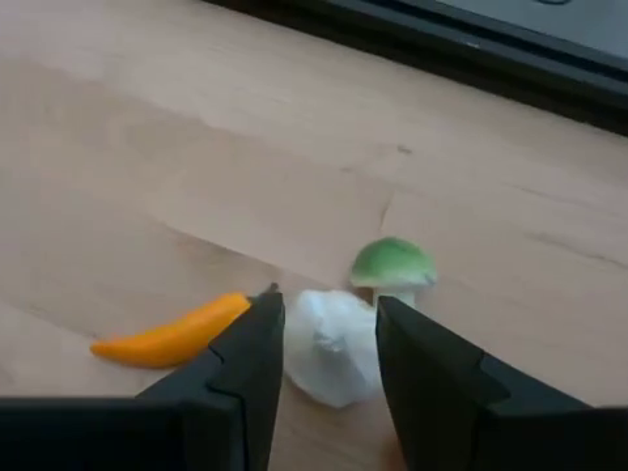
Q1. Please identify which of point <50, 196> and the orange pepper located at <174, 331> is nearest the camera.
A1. the orange pepper located at <174, 331>

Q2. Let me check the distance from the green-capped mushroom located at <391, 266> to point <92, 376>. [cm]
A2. around 10.4cm

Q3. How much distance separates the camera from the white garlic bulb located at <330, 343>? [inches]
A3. around 5.0in

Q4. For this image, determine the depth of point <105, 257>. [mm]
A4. around 152mm

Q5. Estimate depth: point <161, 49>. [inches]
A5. around 7.5in

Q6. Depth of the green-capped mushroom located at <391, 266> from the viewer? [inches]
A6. around 5.3in

